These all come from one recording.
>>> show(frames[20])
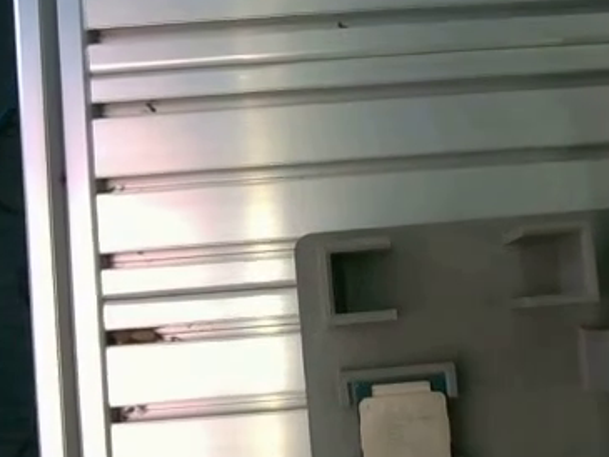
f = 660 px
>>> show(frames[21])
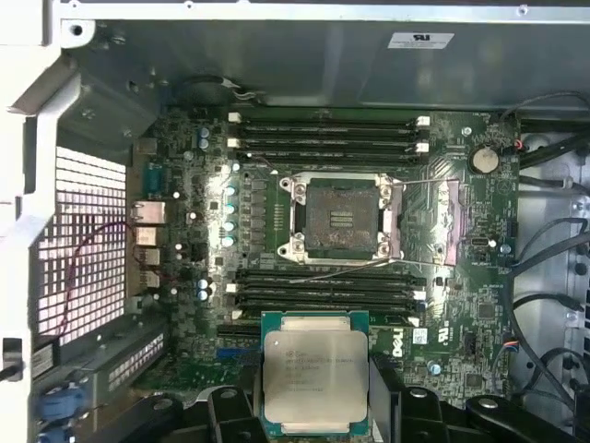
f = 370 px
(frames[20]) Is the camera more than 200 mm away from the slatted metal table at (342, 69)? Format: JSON {"answer": true}
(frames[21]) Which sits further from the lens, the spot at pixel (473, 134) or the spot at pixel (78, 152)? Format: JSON {"answer": "spot at pixel (473, 134)"}
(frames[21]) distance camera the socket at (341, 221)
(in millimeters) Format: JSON {"answer_mm": 300}
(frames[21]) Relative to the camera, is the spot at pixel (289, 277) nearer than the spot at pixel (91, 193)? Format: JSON {"answer": false}
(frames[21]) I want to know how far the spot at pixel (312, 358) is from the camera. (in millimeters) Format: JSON {"answer_mm": 146}
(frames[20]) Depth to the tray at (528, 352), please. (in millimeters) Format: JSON {"answer_mm": 323}
